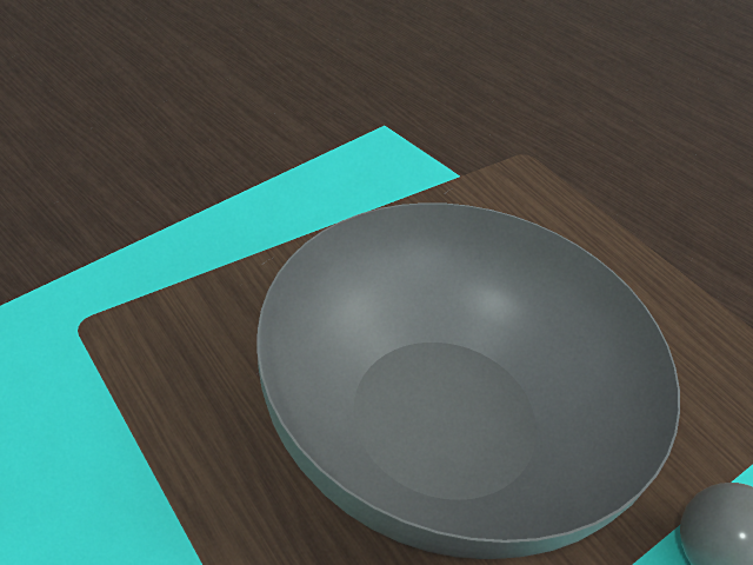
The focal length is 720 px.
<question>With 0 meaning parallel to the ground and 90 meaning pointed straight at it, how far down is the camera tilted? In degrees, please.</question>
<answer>about 46 deg</answer>
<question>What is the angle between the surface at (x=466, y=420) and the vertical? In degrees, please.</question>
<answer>about 90 deg</answer>
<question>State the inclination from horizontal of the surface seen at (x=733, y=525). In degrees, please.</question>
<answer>about 35 deg</answer>
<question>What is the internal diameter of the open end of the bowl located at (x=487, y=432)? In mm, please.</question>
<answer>about 230 millimeters</answer>
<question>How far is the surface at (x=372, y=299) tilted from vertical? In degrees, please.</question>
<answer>about 53 deg</answer>
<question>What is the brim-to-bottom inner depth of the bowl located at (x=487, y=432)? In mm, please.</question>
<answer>about 74 millimeters</answer>
